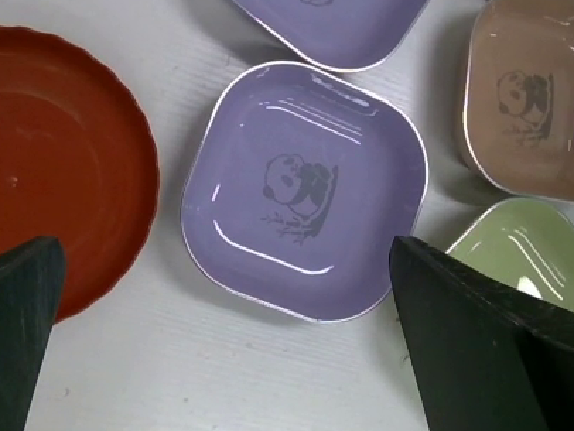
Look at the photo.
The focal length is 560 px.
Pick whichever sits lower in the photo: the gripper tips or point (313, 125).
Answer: the gripper tips
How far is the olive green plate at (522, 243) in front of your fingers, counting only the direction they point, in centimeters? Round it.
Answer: 13 centimeters
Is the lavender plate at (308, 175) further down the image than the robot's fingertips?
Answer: no
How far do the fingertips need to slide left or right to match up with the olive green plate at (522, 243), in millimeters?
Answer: 203 millimeters to the right
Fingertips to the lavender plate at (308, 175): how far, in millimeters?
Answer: 222 millimeters
